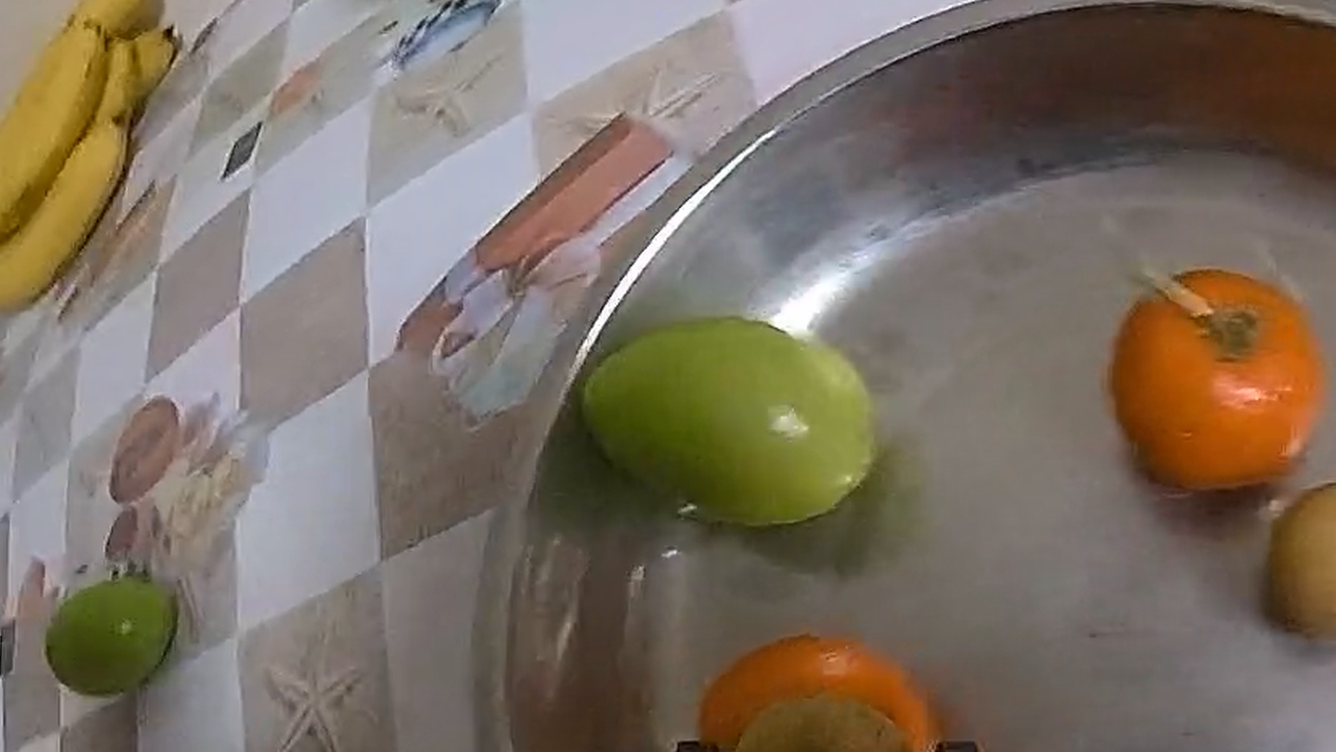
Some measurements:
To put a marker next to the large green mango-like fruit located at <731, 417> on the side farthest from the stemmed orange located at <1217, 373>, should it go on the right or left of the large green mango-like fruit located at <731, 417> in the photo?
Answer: Left.
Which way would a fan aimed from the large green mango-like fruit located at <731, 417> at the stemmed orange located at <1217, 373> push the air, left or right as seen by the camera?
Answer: Right.
